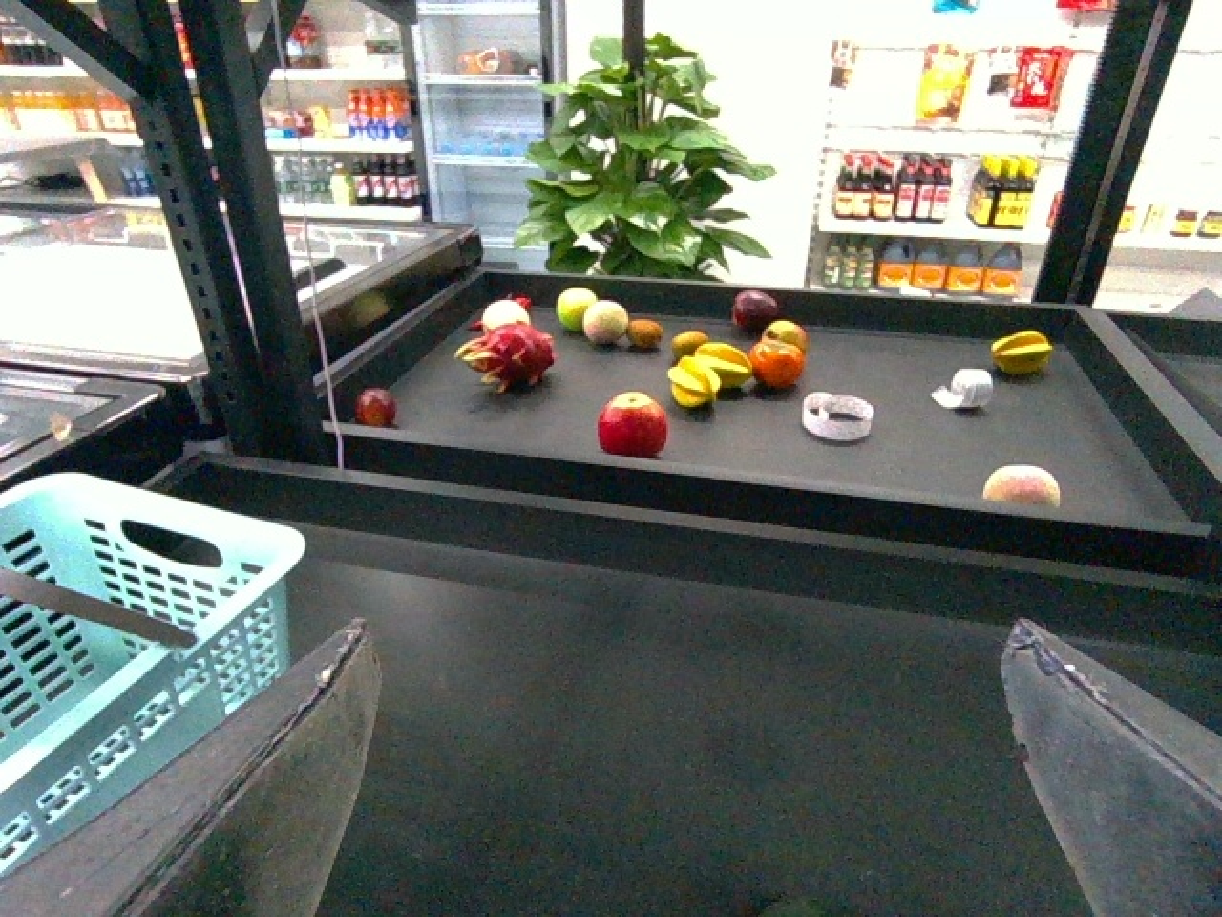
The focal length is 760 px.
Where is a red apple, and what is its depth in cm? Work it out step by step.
Pixel: (631, 425)
Edges: (598, 425), (667, 425)
Span in pixels = 667 − 598 = 69 px
Actual span ≈ 9.2 cm
Distance = focal length × actual span ÷ span in pixels = 760 × 9.2 ÷ 69 = 101.3 cm
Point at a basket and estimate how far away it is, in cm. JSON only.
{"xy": [237, 650], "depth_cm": 53.7}
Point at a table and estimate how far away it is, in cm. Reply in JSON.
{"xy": [669, 726], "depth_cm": 63.9}
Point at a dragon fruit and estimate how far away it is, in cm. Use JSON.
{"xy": [510, 356], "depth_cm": 121.3}
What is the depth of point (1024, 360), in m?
1.265
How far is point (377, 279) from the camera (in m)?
1.323
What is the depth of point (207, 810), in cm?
6.6
